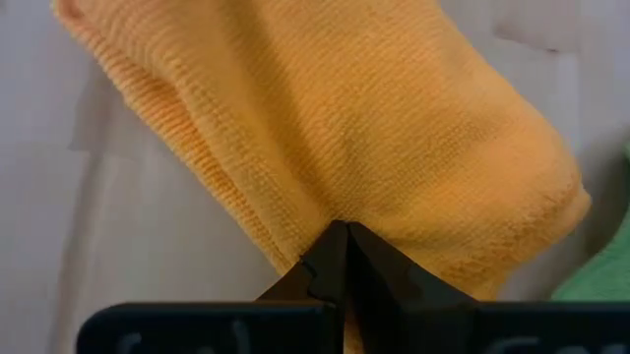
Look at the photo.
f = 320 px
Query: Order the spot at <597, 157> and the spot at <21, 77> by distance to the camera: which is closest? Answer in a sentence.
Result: Of the spot at <597, 157> and the spot at <21, 77>, nearest the camera position is the spot at <21, 77>.
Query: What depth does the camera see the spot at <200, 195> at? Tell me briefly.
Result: The depth of the spot at <200, 195> is 10.1 cm.
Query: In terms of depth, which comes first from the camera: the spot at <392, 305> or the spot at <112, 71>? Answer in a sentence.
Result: Depth-wise, of the spot at <392, 305> and the spot at <112, 71>, the nearer is the spot at <392, 305>.
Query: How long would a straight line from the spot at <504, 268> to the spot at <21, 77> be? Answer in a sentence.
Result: distance from the spot at <504, 268> to the spot at <21, 77> is roughly 16.5 cm
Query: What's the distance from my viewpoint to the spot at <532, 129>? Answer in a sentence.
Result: The estimated depth of the spot at <532, 129> from the camera is 10.7 cm.
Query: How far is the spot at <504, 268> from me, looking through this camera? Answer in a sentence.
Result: From the viewpoint of this photo, the spot at <504, 268> is 10.4 cm away.
